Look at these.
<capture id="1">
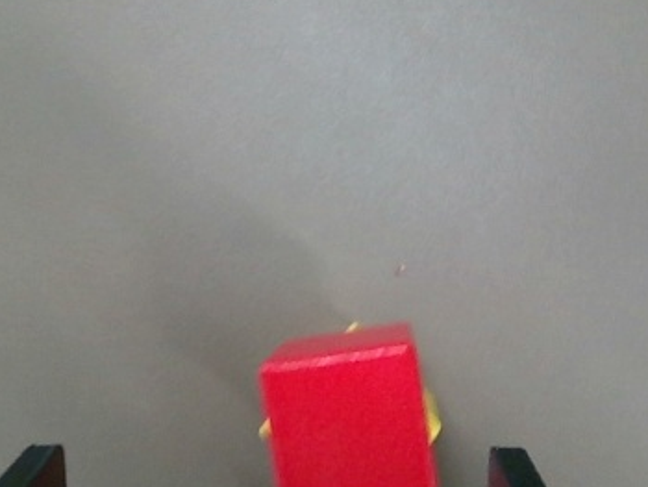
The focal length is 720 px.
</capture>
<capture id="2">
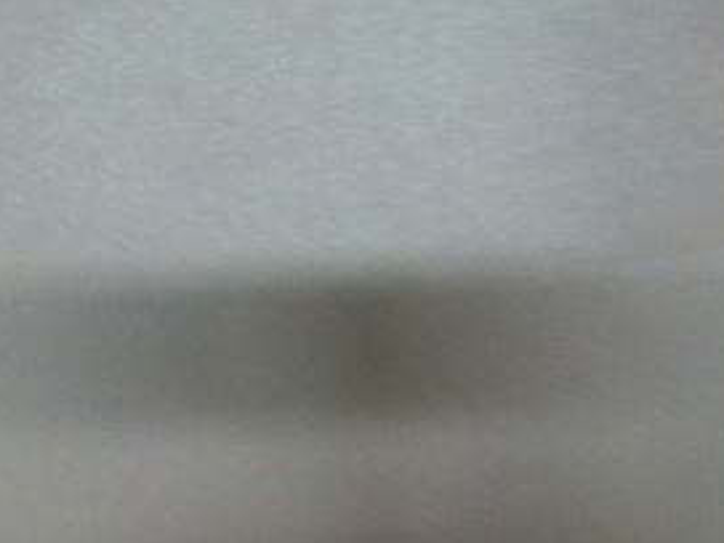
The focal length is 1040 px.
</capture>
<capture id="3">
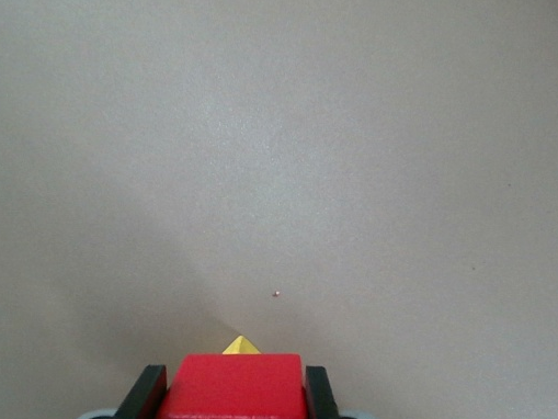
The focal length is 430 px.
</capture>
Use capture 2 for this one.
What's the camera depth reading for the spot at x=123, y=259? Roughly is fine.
around 0.21 m
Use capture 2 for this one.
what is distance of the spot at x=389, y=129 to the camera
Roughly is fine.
around 0.21 m
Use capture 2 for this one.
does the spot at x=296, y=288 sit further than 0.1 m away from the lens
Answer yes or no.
yes
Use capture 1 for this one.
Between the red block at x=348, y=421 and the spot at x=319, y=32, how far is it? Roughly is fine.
around 0.18 m
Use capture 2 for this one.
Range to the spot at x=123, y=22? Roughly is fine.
around 0.20 m
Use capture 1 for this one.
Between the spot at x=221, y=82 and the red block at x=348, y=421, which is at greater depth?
the spot at x=221, y=82
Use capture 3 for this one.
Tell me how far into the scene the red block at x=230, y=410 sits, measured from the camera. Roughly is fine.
around 0.14 m
